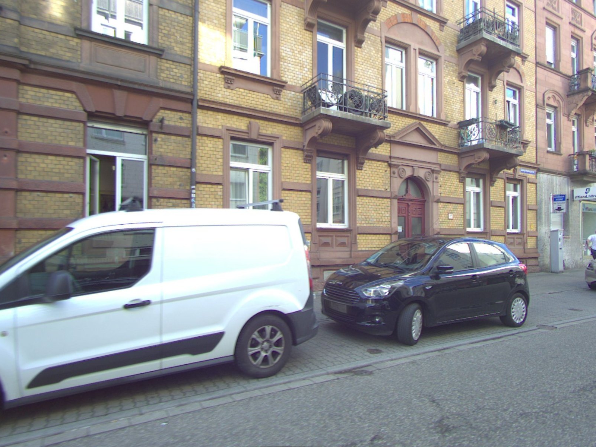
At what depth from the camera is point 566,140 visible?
57.4 ft

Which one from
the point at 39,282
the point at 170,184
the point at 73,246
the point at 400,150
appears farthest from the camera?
the point at 400,150

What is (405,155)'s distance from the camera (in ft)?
39.2

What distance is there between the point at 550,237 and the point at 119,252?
17253 millimetres

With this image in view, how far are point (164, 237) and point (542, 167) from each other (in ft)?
56.8

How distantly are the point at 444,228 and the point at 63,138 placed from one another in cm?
1130

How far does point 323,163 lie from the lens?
46.4ft

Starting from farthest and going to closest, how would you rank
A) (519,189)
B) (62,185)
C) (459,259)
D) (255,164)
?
(519,189) → (255,164) → (62,185) → (459,259)

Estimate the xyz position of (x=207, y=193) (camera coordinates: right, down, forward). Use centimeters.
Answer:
(-210, -66, 849)

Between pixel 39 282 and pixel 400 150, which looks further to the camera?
pixel 400 150

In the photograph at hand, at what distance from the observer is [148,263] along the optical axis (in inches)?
135

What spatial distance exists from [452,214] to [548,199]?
559cm

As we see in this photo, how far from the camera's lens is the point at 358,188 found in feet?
35.6

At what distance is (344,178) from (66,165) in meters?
7.05

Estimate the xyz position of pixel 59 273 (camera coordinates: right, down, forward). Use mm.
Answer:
(-2004, 402, 3026)

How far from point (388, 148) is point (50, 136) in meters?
8.90

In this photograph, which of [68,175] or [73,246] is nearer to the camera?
[73,246]

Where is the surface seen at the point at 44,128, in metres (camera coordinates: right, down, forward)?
(-4.86, -1.74, 6.90)

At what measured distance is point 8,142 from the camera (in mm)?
6450

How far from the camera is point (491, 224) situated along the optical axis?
14.3 meters

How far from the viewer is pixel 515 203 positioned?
15.5 m

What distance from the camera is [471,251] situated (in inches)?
240

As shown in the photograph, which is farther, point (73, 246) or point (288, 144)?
point (288, 144)
